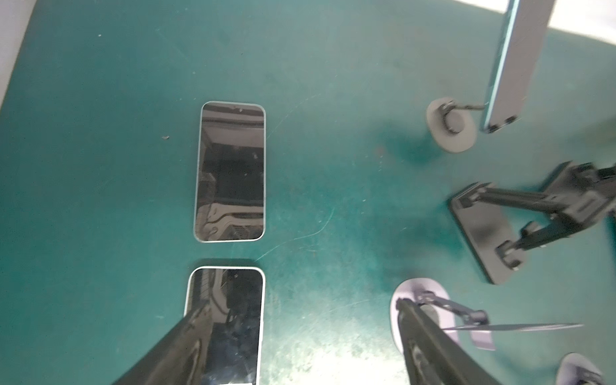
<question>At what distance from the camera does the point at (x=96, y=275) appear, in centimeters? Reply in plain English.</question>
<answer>The depth of the point at (x=96, y=275) is 20.6 centimeters.</answer>
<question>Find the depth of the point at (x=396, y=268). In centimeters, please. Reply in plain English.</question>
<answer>The distance from the camera to the point at (x=396, y=268) is 27.3 centimeters.</answer>
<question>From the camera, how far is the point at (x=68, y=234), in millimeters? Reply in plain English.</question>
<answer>The camera is separated from the point at (x=68, y=234) by 207 millimeters.</answer>
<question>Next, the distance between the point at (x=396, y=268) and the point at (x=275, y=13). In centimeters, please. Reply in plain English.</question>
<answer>distance from the point at (x=396, y=268) to the point at (x=275, y=13) is roughly 36.1 centimeters</answer>
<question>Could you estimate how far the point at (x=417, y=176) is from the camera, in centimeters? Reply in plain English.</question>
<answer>The point at (x=417, y=176) sits 30.7 centimeters from the camera.</answer>
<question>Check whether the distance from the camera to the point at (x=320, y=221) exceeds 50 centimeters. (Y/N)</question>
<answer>N</answer>
